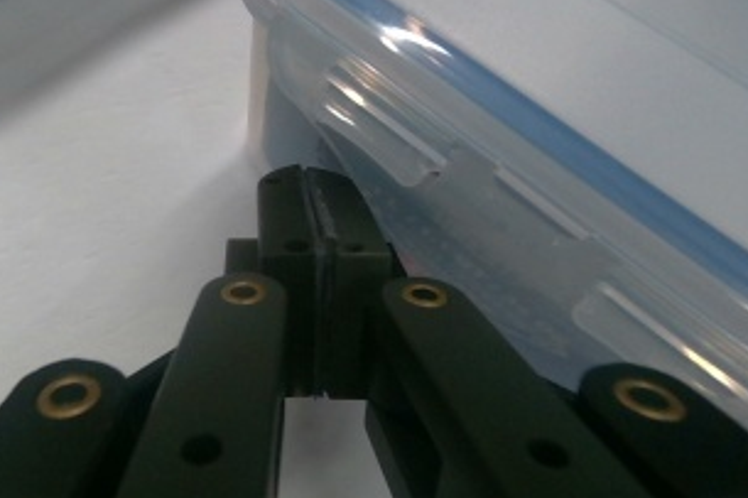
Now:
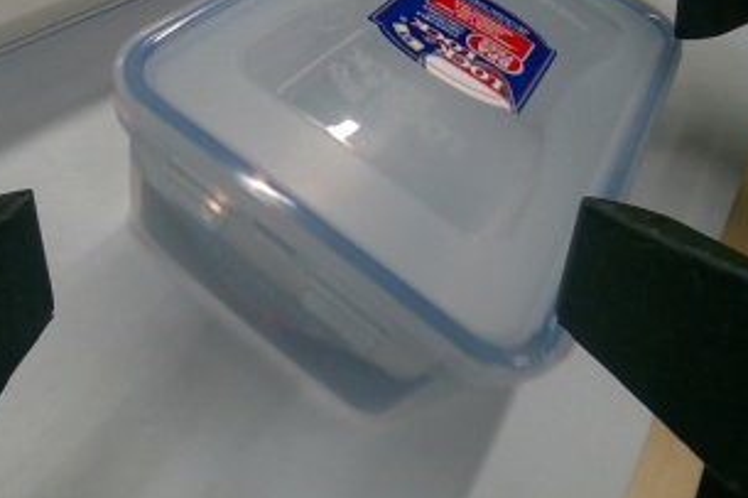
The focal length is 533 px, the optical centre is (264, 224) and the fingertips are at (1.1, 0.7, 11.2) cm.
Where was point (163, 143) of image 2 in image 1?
[324, 32]
